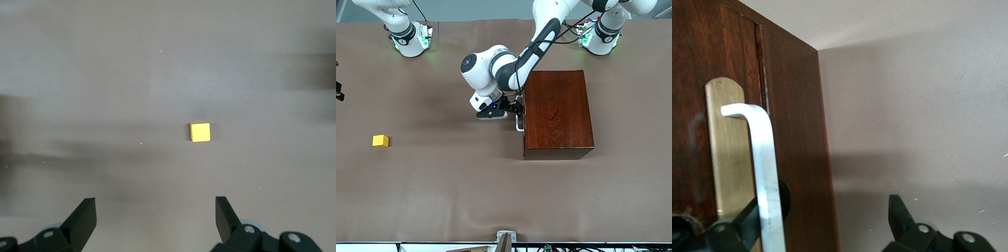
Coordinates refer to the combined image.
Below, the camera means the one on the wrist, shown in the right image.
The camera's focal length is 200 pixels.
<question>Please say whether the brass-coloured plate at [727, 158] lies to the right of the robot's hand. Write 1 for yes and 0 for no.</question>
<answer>0</answer>
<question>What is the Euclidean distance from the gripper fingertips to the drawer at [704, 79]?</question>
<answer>0.128 metres</answer>
